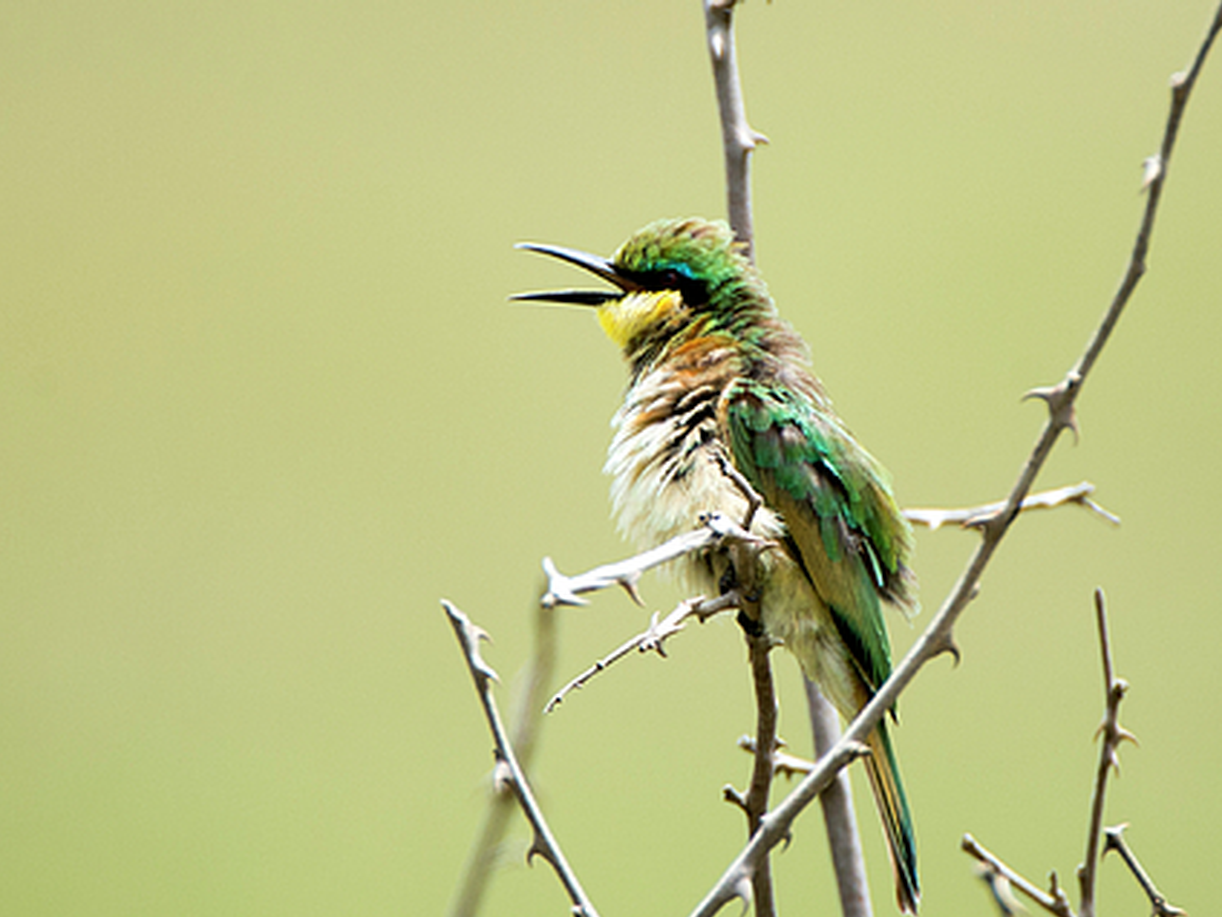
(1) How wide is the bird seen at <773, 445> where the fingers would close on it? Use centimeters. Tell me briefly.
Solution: In reality, the bird seen at <773, 445> is 4.9 cm wide.
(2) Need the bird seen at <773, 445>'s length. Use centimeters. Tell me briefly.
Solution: In real life, the bird seen at <773, 445> is about 14.8 cm long.
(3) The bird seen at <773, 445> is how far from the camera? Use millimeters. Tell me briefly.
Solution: In camera coordinates, the bird seen at <773, 445> has a depth of 388 mm.
